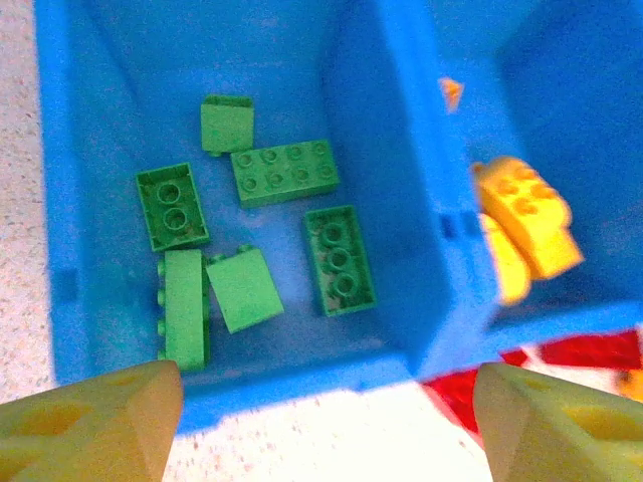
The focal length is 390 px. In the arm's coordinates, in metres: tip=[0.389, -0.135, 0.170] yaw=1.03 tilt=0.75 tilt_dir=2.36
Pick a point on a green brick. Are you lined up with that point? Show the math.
Green brick: pixel (284, 173)
Spot straight below the gripper: (278, 360)
Offset right in the image ≈ 0.000 m
Offset up in the image ≈ 0.112 m
Image right, in the arm's axes = (cos(yaw), sin(yaw)) = (cos(1.03), sin(1.03)) = (0.515, 0.857)
Image up, in the arm's axes = (-sin(yaw), cos(yaw)) = (-0.857, 0.515)
Move = offset right × image right + offset up × image up = 0.000 × (0.515, 0.857) + 0.112 × (-0.857, 0.515) = (-0.096, 0.058) m
New position = tip + move = (0.389, -0.135) + (-0.096, 0.058) = (0.293, -0.077) m
Length of the move = √((-0.096)² + 0.058²) = 0.112 m
Lined up (within 0.02 m)? 0.112 ≥ 0.02, so no
